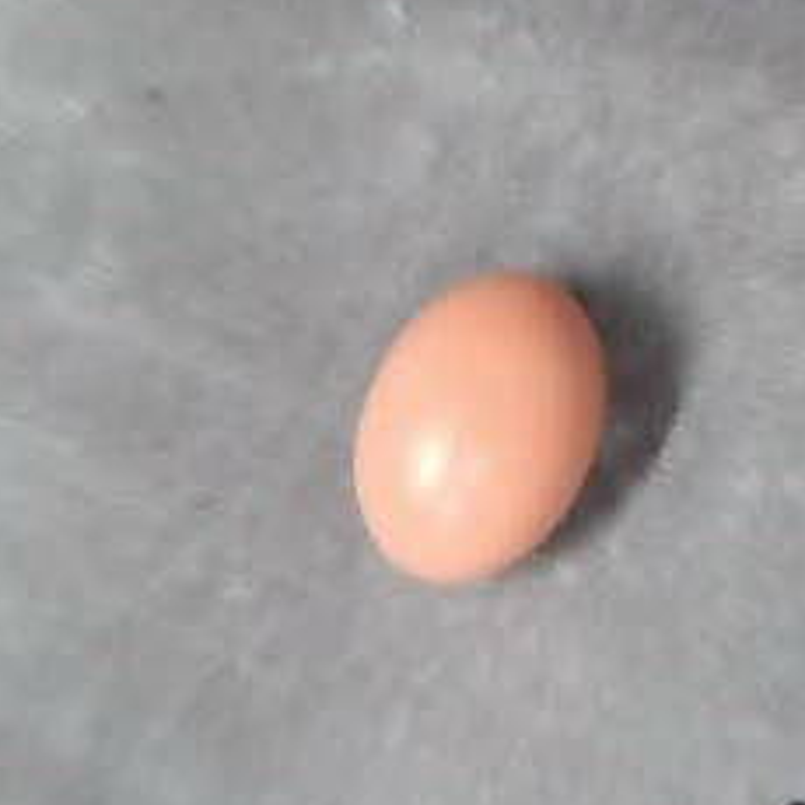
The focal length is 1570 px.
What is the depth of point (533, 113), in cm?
33.0
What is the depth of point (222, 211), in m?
0.35
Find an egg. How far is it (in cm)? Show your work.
Pixel: (484, 407)
Edges: (407, 572), (553, 281)
Size in the image = sqrt((553 - 407)^2 + (572 - 281)^2) = 326 px
Real size ≈ 6.0 cm
Depth = focal length * real size / size in the image = 1570 * 6.0 / 326 = 28.9 cm
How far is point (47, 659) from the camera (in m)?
0.34
